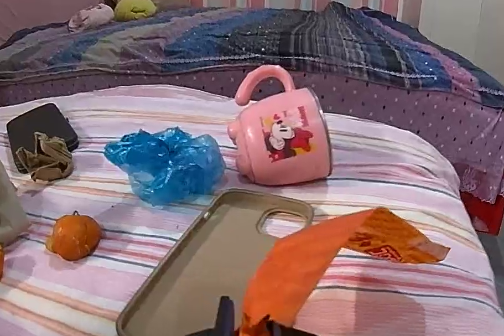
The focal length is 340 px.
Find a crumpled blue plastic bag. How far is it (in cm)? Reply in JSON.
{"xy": [169, 166], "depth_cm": 24.1}
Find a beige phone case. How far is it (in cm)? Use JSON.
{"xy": [204, 274], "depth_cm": 20.6}
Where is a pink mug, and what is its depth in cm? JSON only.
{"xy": [282, 144], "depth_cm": 25.2}
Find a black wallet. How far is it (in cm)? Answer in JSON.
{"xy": [27, 127], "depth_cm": 36.8}
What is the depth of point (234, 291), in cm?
19.5
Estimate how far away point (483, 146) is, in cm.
70.2
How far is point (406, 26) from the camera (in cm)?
173.3
